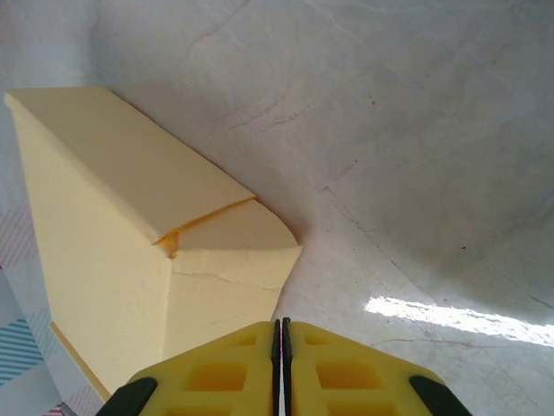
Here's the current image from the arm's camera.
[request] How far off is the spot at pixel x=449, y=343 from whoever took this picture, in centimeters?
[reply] The depth is 10.0 centimeters.
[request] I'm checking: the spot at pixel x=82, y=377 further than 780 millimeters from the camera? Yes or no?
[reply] No
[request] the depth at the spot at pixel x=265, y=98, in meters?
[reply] About 0.112 meters from the camera.
